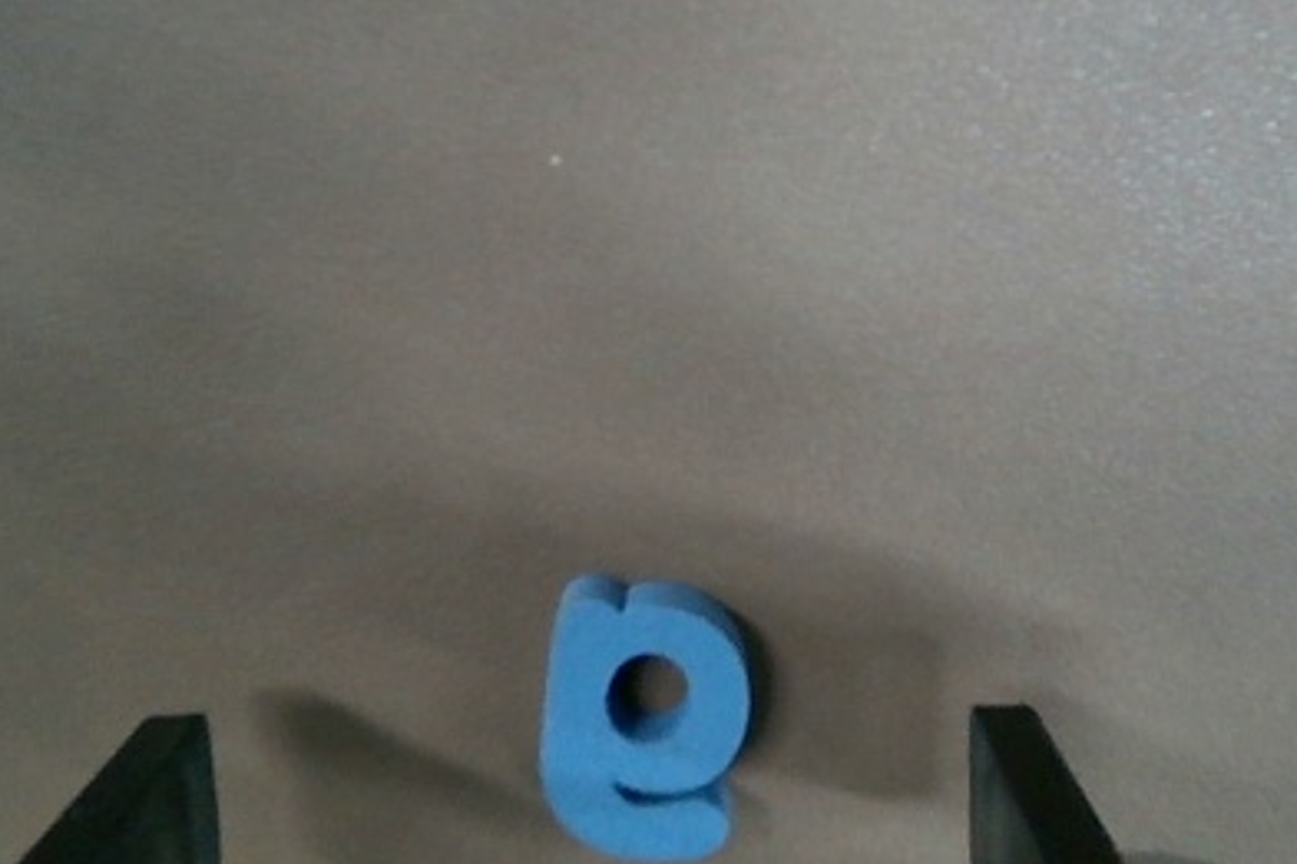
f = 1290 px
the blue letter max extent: 3.4 cm
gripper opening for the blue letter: 2.3 cm
